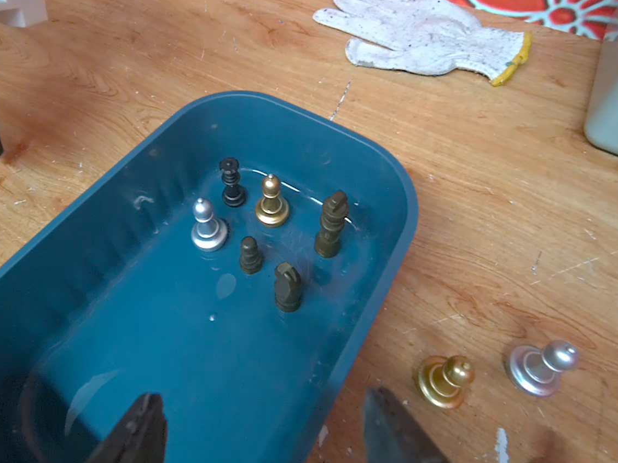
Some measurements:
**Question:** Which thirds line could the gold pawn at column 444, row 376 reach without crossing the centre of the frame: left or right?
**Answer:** right

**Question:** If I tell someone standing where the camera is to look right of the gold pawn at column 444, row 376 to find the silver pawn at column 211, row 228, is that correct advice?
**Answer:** no

